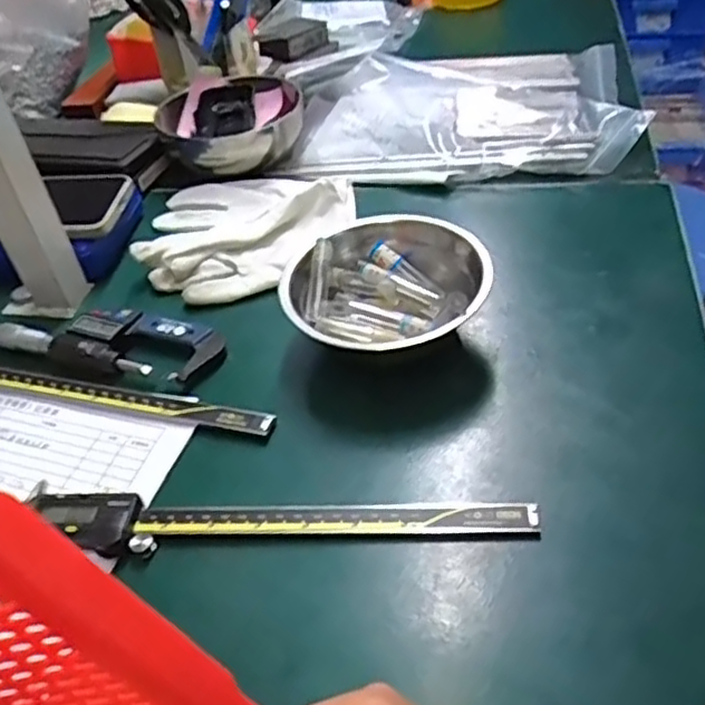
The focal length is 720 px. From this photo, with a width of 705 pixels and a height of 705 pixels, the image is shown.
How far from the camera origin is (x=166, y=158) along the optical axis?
0.656 m

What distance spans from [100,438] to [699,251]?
2.836 ft

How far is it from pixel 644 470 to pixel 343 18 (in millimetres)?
776

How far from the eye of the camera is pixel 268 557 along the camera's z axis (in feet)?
1.211

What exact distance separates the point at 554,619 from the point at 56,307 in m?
0.404

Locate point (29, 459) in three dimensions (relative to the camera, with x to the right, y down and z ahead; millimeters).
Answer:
(-196, 65, 437)

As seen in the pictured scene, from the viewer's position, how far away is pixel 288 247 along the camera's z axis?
1.804ft

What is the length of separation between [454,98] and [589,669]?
20.15 inches

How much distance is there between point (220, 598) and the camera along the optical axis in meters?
0.362

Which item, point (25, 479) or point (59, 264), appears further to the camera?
point (59, 264)

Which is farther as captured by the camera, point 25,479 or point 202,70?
point 202,70

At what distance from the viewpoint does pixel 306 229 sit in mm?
563

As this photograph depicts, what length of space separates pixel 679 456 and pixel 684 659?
0.107 m

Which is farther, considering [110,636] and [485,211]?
[485,211]

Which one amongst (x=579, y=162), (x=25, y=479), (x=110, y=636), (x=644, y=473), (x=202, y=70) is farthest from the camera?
(x=202, y=70)

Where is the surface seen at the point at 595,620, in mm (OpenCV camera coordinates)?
(111, 123, 331)

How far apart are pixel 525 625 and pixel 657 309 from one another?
0.229 m

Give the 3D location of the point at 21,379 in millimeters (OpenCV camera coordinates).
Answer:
(-221, 18, 481)

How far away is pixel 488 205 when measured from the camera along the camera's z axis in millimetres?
600

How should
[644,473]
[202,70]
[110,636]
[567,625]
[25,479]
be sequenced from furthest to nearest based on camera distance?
[202,70] → [25,479] → [644,473] → [567,625] → [110,636]

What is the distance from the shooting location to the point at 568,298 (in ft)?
1.607

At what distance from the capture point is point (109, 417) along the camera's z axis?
1.473 feet

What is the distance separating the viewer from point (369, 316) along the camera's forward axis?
44.8 cm
